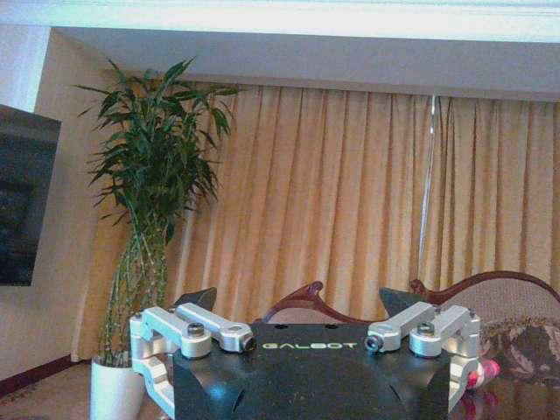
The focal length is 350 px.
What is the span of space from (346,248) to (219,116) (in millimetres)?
1288

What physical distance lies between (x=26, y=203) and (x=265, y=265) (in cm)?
152.2

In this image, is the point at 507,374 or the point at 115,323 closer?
the point at 507,374

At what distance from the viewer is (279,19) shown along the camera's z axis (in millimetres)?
1953

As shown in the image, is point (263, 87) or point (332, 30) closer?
point (332, 30)

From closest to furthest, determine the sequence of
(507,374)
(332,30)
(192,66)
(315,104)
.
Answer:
(507,374), (332,30), (192,66), (315,104)

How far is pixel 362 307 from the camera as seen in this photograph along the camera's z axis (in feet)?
8.17

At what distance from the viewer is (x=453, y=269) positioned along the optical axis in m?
2.44

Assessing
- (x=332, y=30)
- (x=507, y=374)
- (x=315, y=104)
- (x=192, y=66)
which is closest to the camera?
(x=507, y=374)

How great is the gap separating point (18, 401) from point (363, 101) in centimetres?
301.3

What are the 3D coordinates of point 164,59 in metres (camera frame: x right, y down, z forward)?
(-0.810, -1.081, 2.380)

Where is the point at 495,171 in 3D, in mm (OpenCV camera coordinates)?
(1570, -312, 2509)

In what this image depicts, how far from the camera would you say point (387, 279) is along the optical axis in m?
2.45

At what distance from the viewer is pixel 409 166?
8.365 feet

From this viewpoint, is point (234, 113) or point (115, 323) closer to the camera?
point (115, 323)

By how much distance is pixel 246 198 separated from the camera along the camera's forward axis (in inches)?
104.88

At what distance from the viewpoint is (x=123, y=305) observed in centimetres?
205.1

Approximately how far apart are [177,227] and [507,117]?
2.63 meters

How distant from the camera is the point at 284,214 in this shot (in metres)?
2.62

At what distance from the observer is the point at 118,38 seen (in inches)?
86.05

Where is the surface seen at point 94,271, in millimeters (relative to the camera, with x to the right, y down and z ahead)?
(-1462, 447, 2672)

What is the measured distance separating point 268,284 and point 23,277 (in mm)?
1489

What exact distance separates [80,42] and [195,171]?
124.1 cm
